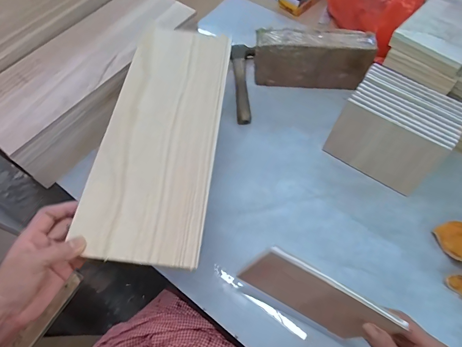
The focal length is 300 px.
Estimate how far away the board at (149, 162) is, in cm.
43.5
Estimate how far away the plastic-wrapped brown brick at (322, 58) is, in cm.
56.5
